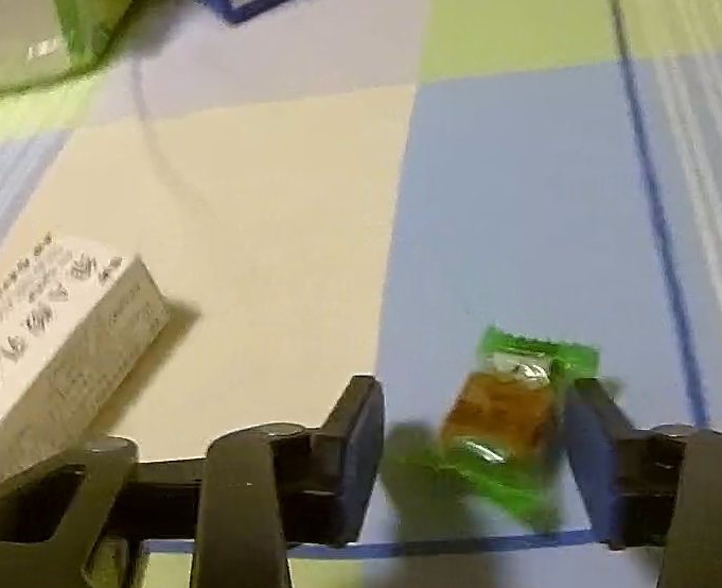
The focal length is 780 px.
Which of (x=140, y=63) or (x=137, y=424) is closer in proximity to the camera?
(x=137, y=424)

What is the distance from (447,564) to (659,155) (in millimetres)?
141

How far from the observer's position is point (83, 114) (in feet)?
1.05

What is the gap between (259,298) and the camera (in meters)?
0.23

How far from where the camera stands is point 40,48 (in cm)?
33.3

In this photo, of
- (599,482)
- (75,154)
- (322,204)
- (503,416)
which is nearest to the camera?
(599,482)

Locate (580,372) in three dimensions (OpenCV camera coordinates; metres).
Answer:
(0.048, 0.018, 0.173)

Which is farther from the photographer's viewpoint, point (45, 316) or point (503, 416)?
point (45, 316)

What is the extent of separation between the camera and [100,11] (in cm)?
33.7

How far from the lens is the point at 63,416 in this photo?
191mm

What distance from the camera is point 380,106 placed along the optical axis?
276 millimetres

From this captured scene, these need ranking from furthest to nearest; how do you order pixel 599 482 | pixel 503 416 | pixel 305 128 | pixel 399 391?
pixel 305 128, pixel 399 391, pixel 503 416, pixel 599 482

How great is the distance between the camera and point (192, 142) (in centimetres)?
28.6

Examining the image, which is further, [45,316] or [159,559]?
[45,316]

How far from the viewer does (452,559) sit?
0.16 metres

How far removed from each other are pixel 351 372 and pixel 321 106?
120 mm

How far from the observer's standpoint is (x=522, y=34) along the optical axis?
0.951 ft

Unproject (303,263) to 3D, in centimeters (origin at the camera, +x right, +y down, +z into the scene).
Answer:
(-1.7, -0.9, 23.0)

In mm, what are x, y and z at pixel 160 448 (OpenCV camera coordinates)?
(-52, 40, 197)

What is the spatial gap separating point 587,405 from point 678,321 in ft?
0.26

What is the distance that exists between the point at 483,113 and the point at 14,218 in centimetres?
17.8

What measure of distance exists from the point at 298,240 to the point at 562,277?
7.9 cm

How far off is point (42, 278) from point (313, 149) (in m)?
0.10
